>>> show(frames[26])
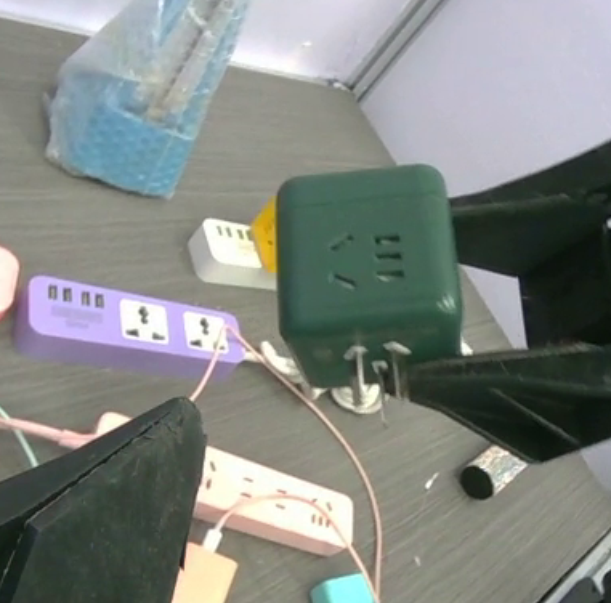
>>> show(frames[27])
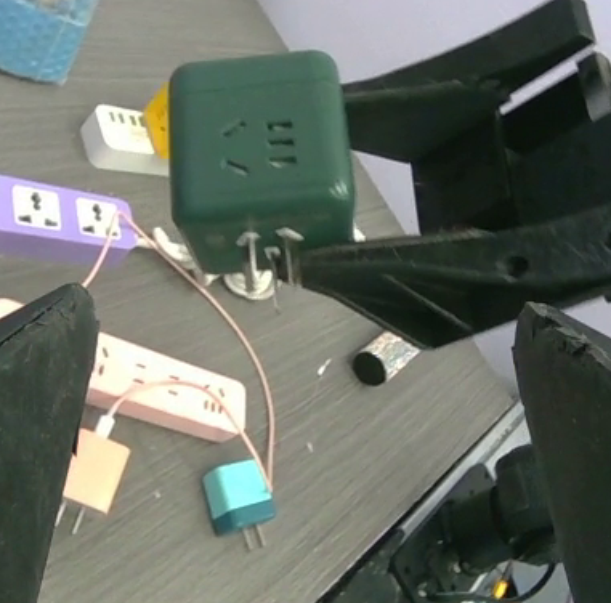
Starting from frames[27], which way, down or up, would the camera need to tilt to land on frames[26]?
Up.
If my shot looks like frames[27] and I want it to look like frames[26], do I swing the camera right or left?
Left.
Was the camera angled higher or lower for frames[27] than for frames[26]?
Lower.
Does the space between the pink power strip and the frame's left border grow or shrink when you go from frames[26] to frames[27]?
Shrink.
